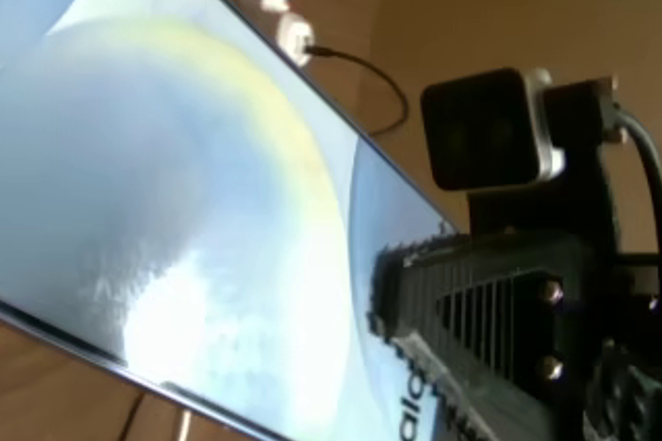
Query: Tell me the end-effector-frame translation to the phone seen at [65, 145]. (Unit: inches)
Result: 1.1 inches to the left, 0.9 inches up and 1.1 inches forward
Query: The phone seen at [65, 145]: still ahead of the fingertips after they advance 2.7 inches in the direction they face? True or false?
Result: false
